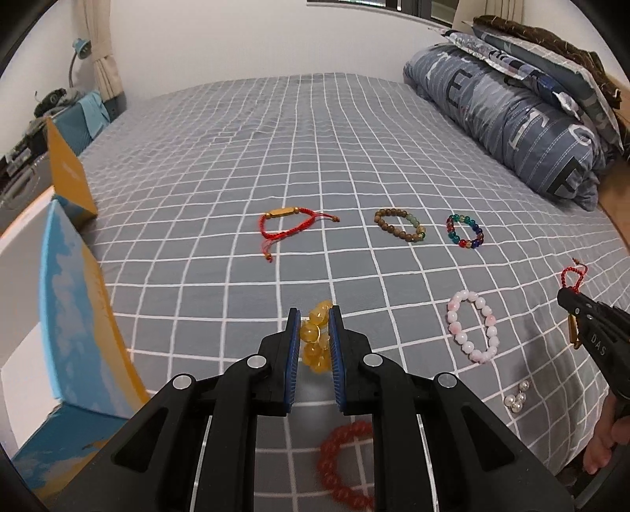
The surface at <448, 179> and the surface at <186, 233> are 443mm apart.
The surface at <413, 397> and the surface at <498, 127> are 726mm apart.
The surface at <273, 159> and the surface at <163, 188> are 206mm apart.
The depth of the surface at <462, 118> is 600mm.
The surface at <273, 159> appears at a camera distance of 412mm.
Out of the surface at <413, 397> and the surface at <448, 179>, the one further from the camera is the surface at <448, 179>.
